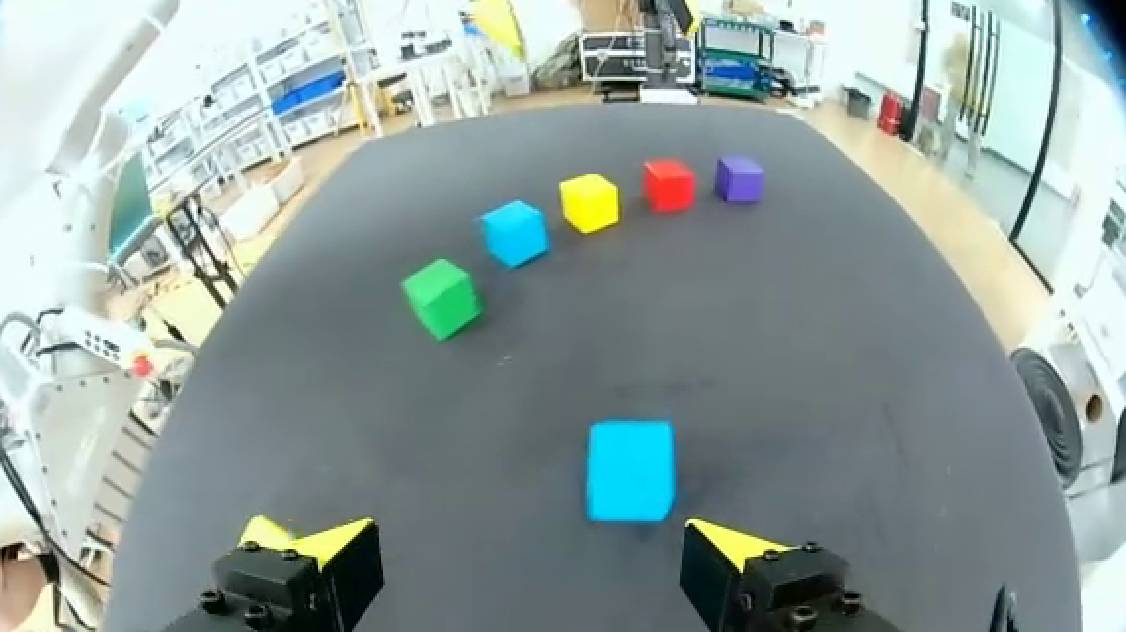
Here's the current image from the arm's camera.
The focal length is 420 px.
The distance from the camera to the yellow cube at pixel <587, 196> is 0.268 m.
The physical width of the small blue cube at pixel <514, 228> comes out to 0.041 m.
